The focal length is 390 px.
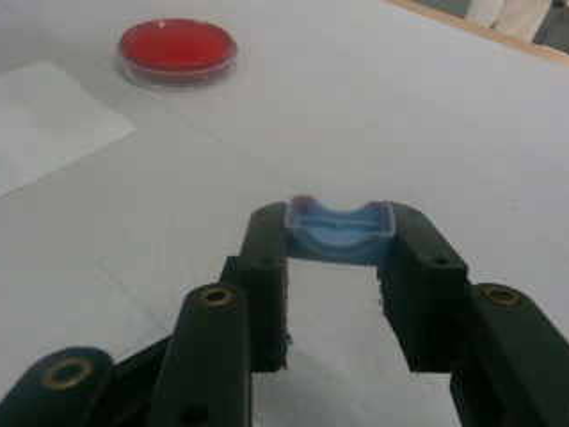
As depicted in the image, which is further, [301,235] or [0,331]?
[0,331]

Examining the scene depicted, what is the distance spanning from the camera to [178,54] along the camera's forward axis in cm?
25.8

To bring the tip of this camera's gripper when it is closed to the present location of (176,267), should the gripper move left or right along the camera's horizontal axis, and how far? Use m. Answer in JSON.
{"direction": "left", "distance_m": 0.057}

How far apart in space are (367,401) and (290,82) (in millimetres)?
212

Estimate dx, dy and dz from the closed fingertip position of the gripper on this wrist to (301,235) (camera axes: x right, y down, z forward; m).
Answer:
(-0.010, -0.002, -0.032)

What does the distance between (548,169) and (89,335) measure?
0.254 metres

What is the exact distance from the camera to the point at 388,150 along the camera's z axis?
22.7 centimetres

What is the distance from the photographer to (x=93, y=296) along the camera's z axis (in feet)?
0.489

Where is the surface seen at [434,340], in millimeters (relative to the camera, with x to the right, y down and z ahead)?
(26, 22, 66)

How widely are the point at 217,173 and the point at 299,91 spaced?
0.325 ft

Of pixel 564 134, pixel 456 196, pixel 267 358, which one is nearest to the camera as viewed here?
pixel 267 358

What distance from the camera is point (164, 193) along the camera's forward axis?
18.9 cm

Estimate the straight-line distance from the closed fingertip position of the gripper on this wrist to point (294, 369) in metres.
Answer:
0.054

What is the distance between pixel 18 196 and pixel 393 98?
22.9 cm

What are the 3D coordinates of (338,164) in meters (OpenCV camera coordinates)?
(0.030, -0.027, 0.214)

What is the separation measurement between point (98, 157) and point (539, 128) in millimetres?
278

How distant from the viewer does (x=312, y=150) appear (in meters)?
0.221

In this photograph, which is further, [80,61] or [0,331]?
[80,61]

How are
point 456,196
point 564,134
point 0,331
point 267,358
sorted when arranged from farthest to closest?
point 564,134 → point 456,196 → point 0,331 → point 267,358

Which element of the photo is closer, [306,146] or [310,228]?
[310,228]

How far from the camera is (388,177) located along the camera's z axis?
21.0cm

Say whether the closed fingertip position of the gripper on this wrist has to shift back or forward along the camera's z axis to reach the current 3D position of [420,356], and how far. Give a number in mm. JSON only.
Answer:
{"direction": "back", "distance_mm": 46}

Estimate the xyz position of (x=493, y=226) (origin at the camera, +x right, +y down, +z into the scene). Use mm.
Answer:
(105, 7, 190)

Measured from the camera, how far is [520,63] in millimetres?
327

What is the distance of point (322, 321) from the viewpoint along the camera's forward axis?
0.148 meters

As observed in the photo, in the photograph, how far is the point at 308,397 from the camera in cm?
12.9

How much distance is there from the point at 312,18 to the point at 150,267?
0.294 m
